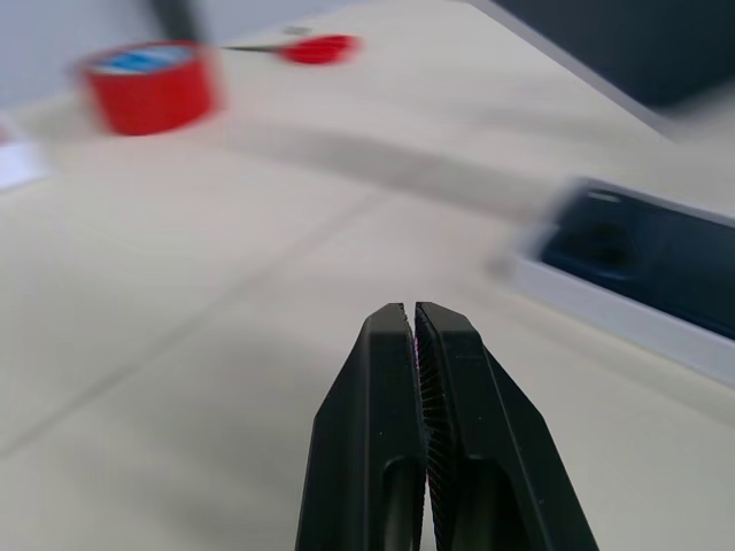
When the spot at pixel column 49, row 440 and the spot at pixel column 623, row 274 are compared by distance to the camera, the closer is the spot at pixel column 49, row 440.
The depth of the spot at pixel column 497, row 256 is 23.9 centimeters.
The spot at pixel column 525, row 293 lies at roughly 22.0 centimeters from the camera.
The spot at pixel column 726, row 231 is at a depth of 22.6 centimeters.
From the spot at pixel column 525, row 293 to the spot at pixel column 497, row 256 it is 2.8 centimeters.
